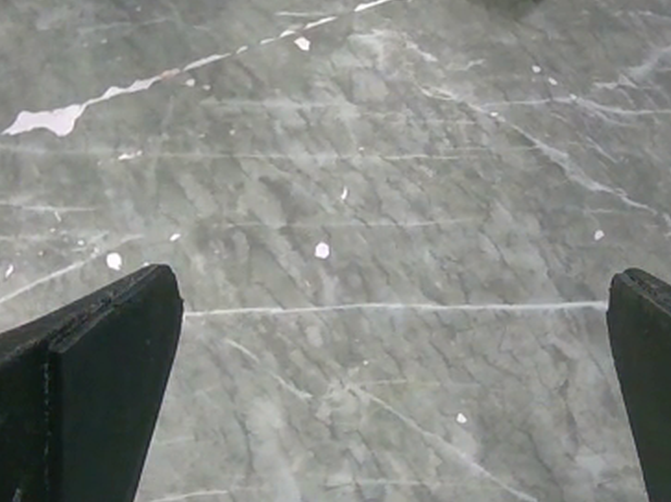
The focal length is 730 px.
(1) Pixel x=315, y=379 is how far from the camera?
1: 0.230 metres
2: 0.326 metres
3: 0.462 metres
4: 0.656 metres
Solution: 2
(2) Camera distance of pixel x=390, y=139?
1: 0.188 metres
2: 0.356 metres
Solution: 2
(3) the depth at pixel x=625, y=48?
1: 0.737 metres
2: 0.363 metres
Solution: 2
